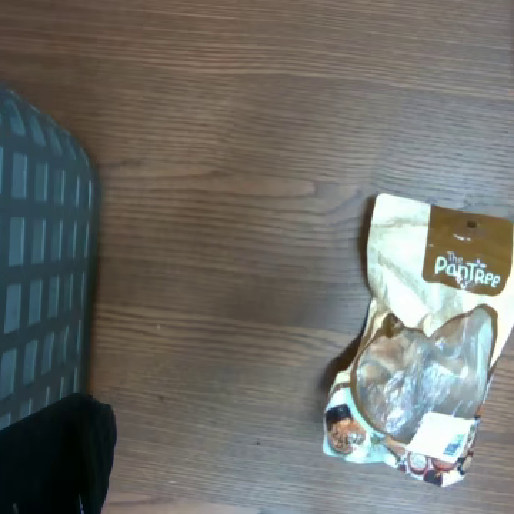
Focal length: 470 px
(1) I want to add a text label beside the packet at pixel (457, 263) on its side facing the gripper. Should it go to the left or right of the packet at pixel (457, 263)?
Solution: left
(2) Is it true that the packet at pixel (457, 263) is anywhere but the left half of the image?
Solution: yes
